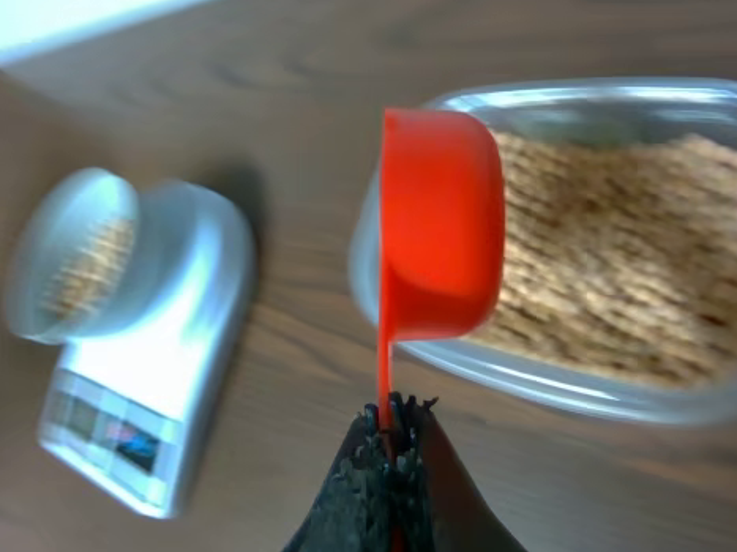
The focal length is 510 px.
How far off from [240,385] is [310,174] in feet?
0.515

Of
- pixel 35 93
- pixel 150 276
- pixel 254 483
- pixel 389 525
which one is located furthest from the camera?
pixel 35 93

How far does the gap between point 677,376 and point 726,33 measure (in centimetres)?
19.1

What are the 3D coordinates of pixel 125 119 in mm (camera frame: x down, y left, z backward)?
(-173, 267, -566)

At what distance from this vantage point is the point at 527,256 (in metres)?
0.215

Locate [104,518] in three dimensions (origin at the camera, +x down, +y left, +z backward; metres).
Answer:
(0.173, 0.188, -0.368)

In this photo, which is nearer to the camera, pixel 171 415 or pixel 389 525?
pixel 389 525

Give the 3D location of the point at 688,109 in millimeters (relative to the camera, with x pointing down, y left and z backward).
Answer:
(-60, -115, -180)

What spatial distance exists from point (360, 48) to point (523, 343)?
28.7 cm

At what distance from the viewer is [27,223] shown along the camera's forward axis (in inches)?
24.04

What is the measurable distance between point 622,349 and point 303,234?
0.228m

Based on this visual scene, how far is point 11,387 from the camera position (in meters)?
0.500

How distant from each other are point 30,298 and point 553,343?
0.349m

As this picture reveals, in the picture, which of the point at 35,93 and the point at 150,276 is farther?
the point at 35,93

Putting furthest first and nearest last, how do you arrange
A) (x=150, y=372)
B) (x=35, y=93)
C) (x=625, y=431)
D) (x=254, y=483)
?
(x=35, y=93) → (x=150, y=372) → (x=254, y=483) → (x=625, y=431)

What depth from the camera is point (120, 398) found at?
0.369 meters

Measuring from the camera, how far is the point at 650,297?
0.184 meters

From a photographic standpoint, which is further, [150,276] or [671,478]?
[150,276]

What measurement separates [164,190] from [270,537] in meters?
0.255

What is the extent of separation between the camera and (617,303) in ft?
0.629

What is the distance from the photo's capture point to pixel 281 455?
1.000ft

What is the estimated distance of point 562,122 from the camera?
0.210 metres

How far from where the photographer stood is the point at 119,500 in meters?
0.366
